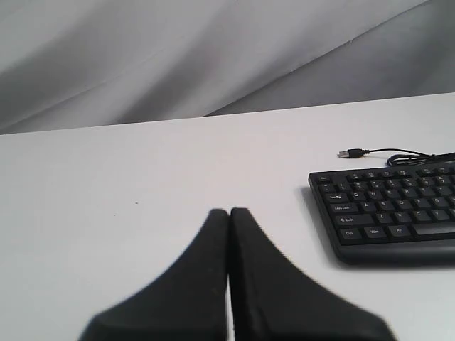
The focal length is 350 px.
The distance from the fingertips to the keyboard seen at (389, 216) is three hundred eleven millimetres.
